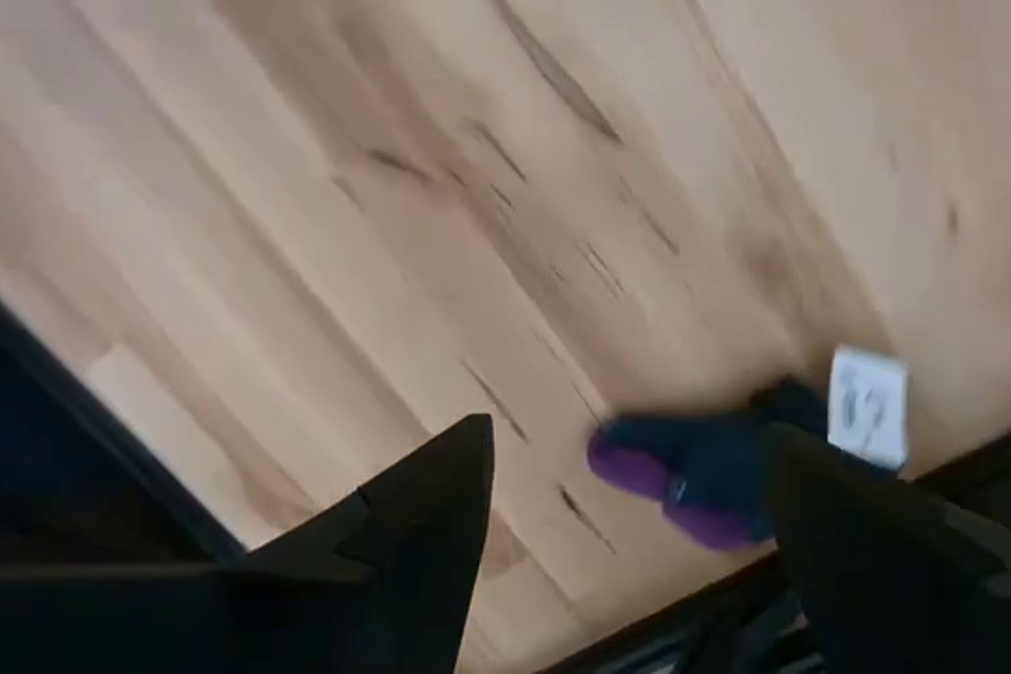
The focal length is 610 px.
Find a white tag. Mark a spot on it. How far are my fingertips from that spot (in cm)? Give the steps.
Where the fingertips would meet: pixel (633, 445), depth: about 10.9 cm
White tag: pixel (867, 380), depth: about 27.7 cm
Forward = object depth - fingertip depth = 27.7 - 10.9 = 16.8 cm
Right of the fingertips: about 12.4 cm
Down from the fingertips: about -0.1 cm
Straight-line distance = sqrt(forward^2 + right^2 + down^2) = sqrt(16.8^2 + 12.4^2 + (-0.1)^2) = 20.9 cm
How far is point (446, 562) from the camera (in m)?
0.077
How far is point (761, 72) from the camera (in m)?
0.258
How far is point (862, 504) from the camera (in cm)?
7.5
